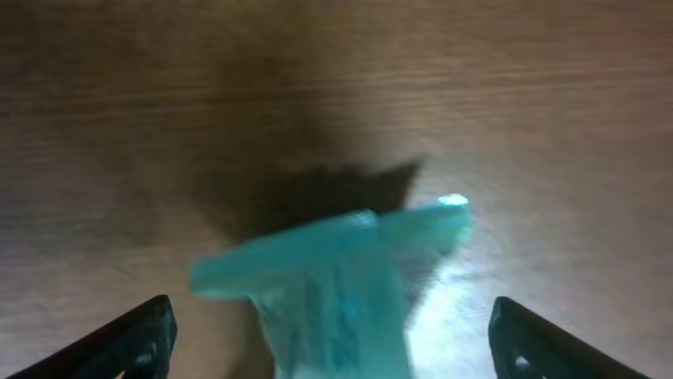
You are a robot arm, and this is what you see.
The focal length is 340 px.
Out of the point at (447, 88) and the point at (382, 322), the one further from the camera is the point at (447, 88).
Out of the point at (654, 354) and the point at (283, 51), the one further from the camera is the point at (654, 354).
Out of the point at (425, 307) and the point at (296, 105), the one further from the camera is the point at (425, 307).
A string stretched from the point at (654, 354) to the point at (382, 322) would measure 17.3 centimetres.
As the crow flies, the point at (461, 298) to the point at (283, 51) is 11.9 centimetres.
